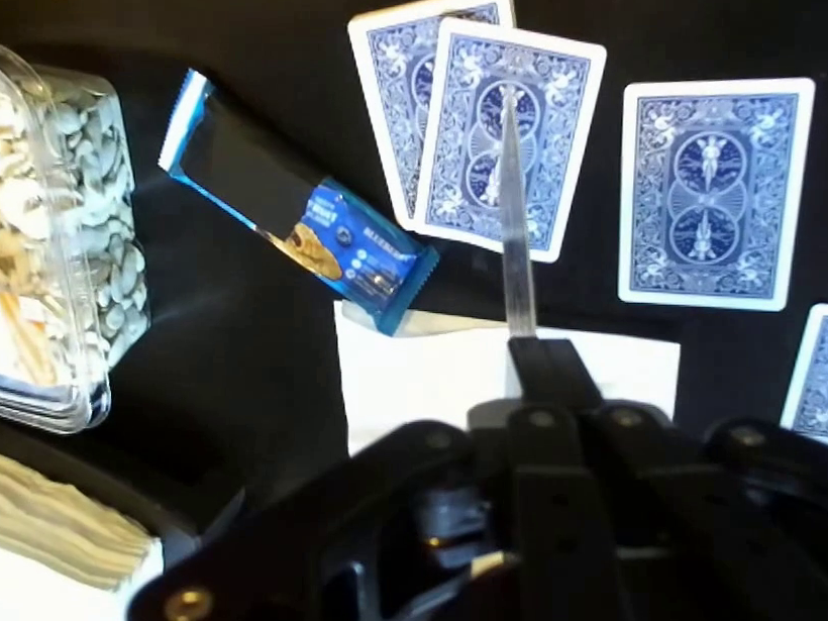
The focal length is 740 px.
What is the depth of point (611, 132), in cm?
29.1
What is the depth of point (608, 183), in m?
0.30
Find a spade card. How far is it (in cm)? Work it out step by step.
Location: (499, 63)
Endpoints: (428, 125), (582, 156)
Span in the image = √((582 − 428)² + (156 − 125)²) = 157 px
True span ≈ 6.5 cm
Depth = focal length × true span ÷ span in the image = 740 × 6.5 ÷ 157 = 30.6 cm
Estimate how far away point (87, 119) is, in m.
0.34
